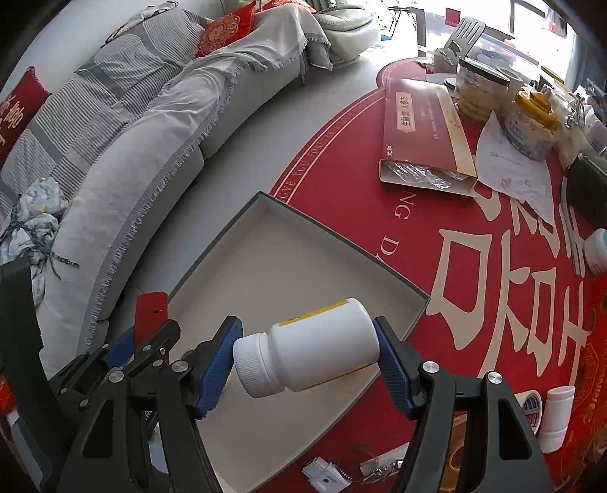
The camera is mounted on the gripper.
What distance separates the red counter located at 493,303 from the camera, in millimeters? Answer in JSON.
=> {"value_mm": 180}
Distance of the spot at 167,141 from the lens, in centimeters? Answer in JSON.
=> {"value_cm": 62.1}
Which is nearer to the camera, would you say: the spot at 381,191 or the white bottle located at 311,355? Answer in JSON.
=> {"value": "white bottle located at 311,355"}
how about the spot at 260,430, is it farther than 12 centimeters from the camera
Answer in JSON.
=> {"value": true}
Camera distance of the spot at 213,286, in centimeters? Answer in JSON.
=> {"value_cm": 25.9}
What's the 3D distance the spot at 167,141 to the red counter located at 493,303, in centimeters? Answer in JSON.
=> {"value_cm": 91.5}
